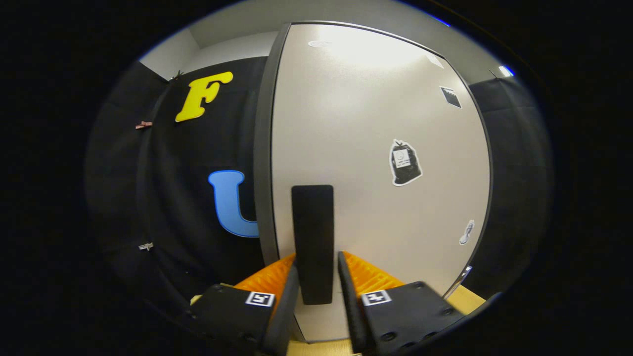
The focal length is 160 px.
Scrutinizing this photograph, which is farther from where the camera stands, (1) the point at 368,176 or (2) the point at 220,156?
(2) the point at 220,156

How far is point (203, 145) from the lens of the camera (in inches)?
20.26

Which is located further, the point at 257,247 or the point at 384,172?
the point at 257,247

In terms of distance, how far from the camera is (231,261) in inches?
20.96

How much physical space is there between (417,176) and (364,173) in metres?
0.066

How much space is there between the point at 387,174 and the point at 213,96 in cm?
80.6

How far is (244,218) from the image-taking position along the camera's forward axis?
1.800 feet

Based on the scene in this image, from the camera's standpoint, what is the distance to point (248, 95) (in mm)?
555

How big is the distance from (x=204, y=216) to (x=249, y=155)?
338 mm

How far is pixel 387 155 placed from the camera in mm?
152

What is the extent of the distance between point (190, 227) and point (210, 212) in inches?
5.53

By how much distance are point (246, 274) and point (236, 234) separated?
0.230m

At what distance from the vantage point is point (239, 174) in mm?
552

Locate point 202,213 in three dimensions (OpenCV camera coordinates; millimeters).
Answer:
(-468, 134, 509)

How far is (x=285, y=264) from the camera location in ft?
0.391

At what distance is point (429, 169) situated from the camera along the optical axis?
16.0 centimetres

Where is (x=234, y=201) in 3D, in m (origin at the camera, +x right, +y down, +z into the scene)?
(-0.318, 0.073, 0.542)

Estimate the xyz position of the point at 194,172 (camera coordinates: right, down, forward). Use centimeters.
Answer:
(-50.3, -5.6, 50.6)

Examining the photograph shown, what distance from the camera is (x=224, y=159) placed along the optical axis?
538 mm

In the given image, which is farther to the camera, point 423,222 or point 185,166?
point 185,166

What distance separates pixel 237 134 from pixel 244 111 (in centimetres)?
12.3
